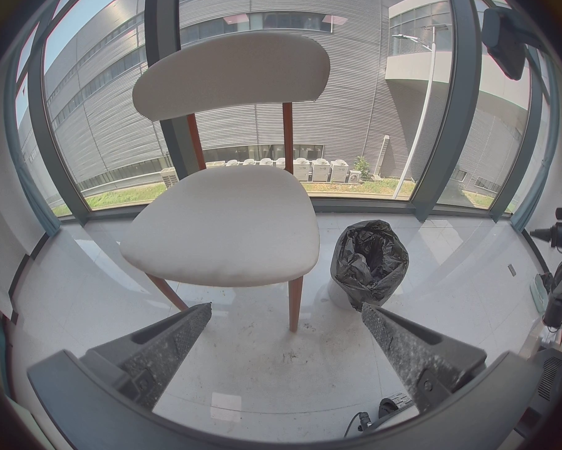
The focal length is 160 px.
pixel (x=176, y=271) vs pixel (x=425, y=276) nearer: Pixel (x=176, y=271)
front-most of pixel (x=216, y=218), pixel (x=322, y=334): Pixel (x=216, y=218)
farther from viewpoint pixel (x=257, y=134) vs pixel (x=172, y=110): Pixel (x=257, y=134)
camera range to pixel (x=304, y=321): 20.9 inches
